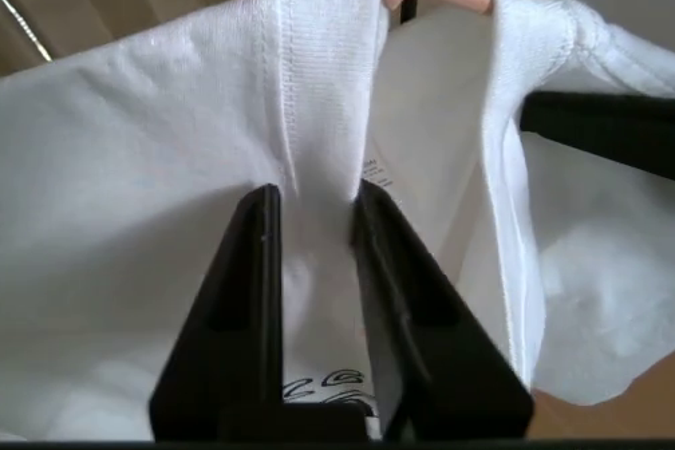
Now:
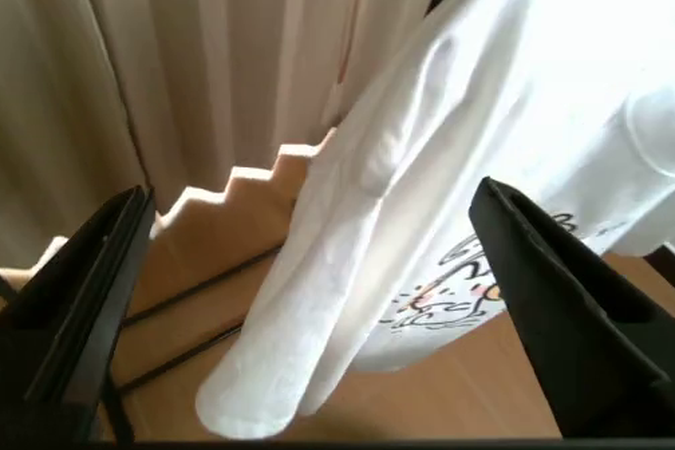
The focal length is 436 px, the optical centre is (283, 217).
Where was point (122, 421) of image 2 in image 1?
out of view
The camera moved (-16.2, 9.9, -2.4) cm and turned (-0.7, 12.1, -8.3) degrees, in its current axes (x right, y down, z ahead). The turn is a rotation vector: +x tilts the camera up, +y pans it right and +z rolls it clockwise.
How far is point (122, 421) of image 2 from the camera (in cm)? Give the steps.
In image 1: out of view, so can't triangulate
Estimated depth ≈ 111.6 cm
